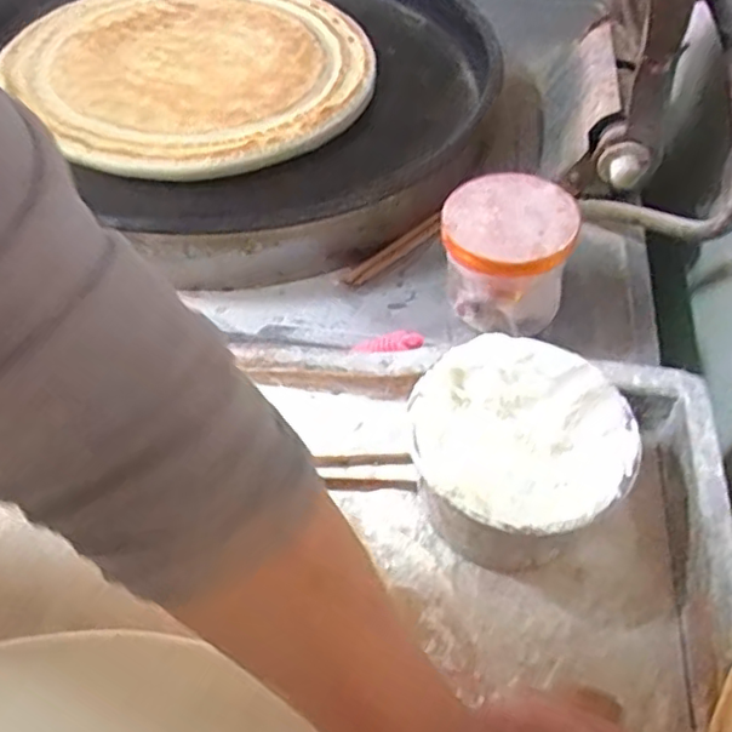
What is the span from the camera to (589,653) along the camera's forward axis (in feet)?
1.391

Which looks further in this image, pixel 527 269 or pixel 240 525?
pixel 527 269

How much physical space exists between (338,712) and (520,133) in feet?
2.063

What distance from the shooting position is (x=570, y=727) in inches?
13.58

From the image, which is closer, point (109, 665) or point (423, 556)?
point (109, 665)

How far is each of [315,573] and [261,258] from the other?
0.330 m

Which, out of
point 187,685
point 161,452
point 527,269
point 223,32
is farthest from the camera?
point 223,32

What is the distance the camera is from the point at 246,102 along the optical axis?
71.8cm

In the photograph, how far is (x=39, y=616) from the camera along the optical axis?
441mm

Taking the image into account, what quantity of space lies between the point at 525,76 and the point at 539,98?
0.063 metres

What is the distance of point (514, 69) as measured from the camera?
0.829 m

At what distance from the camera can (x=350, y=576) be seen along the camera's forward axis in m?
0.330

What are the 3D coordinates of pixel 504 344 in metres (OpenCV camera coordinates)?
(0.087, -0.013, 0.459)

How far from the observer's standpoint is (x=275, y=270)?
2.012ft

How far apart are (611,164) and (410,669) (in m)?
0.448

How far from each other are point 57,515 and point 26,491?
0.015 m

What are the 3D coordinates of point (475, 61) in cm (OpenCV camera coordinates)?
(11.7, -32.4, 78.3)

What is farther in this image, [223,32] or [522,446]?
[223,32]

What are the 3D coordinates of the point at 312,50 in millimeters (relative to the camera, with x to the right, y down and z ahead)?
(-56, -330, 770)

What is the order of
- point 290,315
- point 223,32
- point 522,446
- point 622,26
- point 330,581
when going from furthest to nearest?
point 223,32
point 622,26
point 290,315
point 522,446
point 330,581

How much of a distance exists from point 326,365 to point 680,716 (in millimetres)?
303

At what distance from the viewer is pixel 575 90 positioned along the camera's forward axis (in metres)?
0.710

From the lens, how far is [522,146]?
0.781 metres
